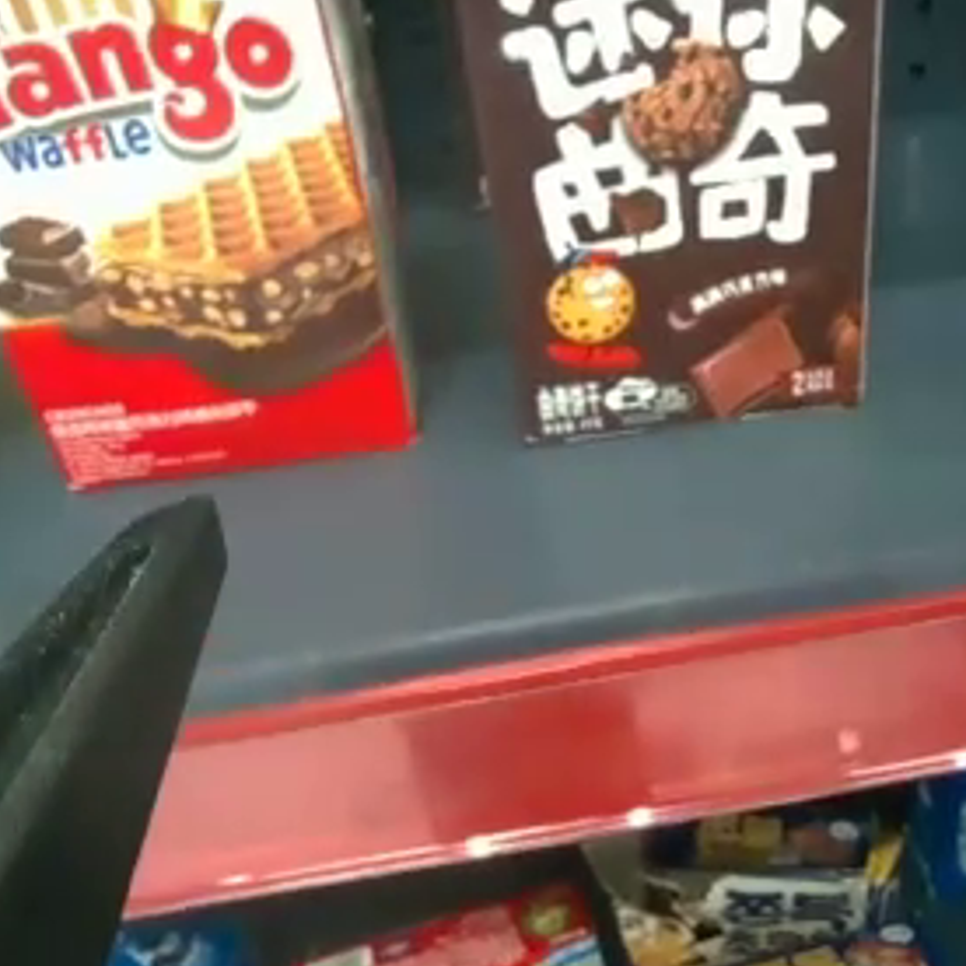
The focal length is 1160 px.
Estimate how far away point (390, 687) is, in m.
0.25
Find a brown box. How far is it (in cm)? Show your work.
Position in the image: (673, 85)
Endpoints: (491, 204), (869, 204)
Apparent span = 869 − 491 = 378 px
True span ≈ 9.0 cm
Distance from the camera = focal length × true span ÷ apparent span = 1160 × 9.0 ÷ 378 = 27.6 cm
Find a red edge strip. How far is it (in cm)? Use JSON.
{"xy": [551, 750], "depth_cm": 25.3}
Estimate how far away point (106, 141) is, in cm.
25.5
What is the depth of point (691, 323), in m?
0.29
